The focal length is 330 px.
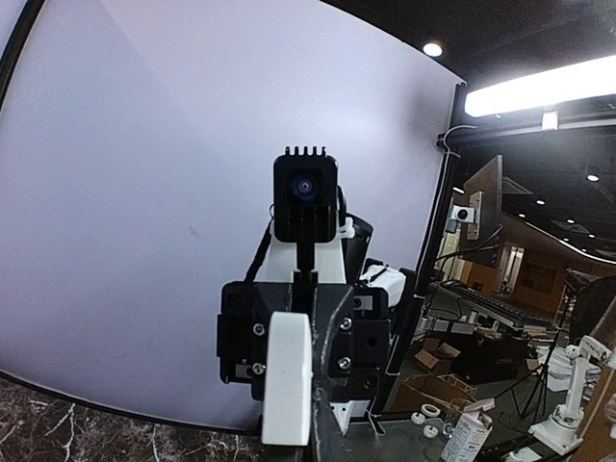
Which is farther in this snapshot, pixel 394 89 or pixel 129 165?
pixel 394 89

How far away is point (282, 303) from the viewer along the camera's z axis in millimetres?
155

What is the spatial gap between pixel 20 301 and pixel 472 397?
285.9 cm

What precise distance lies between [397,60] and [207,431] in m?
0.906

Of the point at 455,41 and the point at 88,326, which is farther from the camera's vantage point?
the point at 455,41

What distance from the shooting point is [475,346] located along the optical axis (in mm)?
2918

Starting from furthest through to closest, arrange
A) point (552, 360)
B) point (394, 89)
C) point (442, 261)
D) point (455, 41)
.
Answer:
point (552, 360)
point (455, 41)
point (442, 261)
point (394, 89)

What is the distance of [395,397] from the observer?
1.804m

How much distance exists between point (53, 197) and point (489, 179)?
0.890m

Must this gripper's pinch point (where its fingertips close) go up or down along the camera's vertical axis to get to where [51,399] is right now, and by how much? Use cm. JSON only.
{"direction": "down", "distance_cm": 27.8}

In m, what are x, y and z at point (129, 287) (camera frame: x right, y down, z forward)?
(-0.333, 0.107, 0.581)

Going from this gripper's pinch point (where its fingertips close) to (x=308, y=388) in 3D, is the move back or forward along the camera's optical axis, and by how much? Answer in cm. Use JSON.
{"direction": "back", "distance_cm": 1.9}

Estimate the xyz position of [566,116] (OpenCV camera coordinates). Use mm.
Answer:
(414, -179, 374)

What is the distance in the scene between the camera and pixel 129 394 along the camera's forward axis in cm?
59.9

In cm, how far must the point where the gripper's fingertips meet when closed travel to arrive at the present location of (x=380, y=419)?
83.0

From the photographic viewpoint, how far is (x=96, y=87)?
0.516 meters

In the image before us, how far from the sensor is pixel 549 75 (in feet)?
1.237

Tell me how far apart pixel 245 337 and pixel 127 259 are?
487 millimetres

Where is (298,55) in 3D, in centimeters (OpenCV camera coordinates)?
(-0.2, -36.2, 61.0)

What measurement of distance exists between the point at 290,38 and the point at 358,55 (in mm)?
154

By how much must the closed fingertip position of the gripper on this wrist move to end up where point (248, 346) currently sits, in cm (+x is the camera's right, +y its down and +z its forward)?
(-3.3, 1.4, 9.7)

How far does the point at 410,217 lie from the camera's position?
72.0 cm

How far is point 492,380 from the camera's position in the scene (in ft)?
9.329

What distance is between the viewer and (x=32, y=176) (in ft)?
1.648

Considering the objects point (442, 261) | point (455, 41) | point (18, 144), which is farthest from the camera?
point (455, 41)

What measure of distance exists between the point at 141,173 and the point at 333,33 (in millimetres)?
492

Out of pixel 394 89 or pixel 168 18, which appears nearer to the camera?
pixel 168 18
